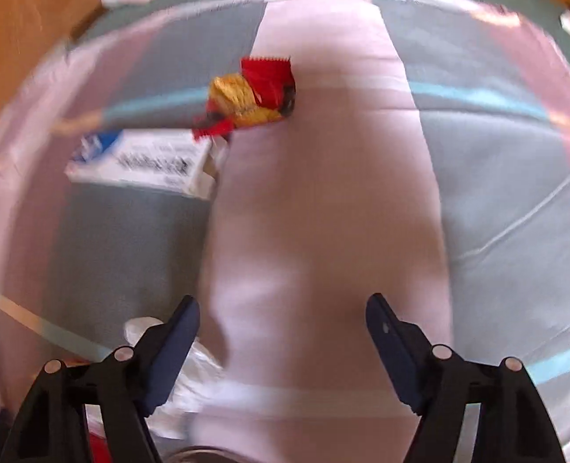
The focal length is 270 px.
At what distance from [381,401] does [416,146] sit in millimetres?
157

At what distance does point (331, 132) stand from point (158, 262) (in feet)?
0.469

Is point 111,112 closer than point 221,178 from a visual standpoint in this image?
No

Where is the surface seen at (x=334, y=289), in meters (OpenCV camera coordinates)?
(0.026, 0.030, 0.139)

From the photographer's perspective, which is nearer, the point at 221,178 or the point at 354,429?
the point at 354,429

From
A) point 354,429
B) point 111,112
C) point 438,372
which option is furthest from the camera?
point 111,112

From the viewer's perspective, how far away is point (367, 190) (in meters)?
0.156

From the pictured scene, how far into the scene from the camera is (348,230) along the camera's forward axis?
0.490ft

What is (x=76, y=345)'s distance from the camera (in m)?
0.145

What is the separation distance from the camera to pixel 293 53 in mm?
216

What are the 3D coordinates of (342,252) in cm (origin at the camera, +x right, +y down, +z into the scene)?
(3.1, 1.1, 14.5)

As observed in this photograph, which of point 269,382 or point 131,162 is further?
point 131,162

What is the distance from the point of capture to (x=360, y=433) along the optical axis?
10.9 cm

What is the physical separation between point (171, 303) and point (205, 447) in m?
0.090

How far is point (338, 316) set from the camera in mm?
134

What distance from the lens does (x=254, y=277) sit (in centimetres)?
14.7

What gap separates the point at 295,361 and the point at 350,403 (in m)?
0.037

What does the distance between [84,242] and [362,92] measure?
251mm

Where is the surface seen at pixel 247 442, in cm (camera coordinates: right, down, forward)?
(-2.0, 11.4, 11.4)

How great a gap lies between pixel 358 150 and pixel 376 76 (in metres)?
0.084

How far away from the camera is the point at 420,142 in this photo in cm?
16.3

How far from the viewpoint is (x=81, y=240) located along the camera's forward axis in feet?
0.578

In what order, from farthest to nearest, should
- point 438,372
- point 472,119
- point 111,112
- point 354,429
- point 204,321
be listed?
point 111,112
point 472,119
point 204,321
point 354,429
point 438,372
